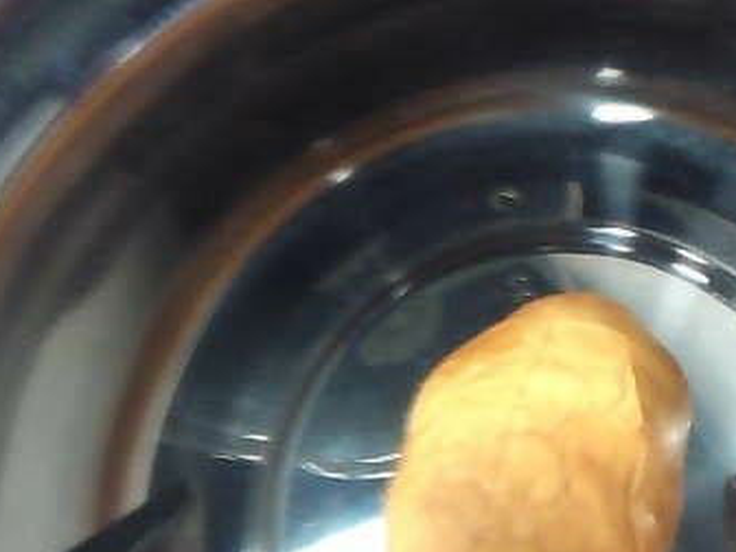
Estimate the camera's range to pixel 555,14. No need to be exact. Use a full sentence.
The distance between the camera and pixel 555,14 comes out to 19cm.
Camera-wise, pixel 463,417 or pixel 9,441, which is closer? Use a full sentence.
Checking pixel 463,417 against pixel 9,441, the one with less depth is pixel 463,417.
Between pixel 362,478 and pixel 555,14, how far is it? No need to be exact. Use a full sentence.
The 3D distance between pixel 555,14 and pixel 362,478 comes to 11cm.
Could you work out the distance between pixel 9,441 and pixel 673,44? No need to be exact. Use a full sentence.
The Euclidean distance from pixel 9,441 to pixel 673,44 measures 14cm.
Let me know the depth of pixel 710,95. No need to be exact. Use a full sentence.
In this image, the depth of pixel 710,95 is roughly 19cm.
